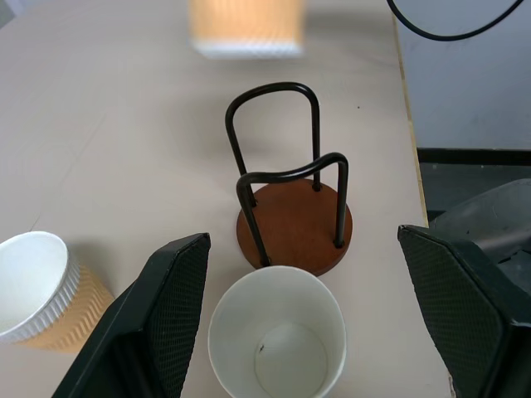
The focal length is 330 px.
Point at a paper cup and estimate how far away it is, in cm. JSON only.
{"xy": [54, 302], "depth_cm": 19.4}
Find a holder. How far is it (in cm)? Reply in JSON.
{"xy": [295, 211], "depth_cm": 29.9}
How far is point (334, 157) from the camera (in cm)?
17.6
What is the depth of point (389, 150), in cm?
33.9
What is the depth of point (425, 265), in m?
0.09
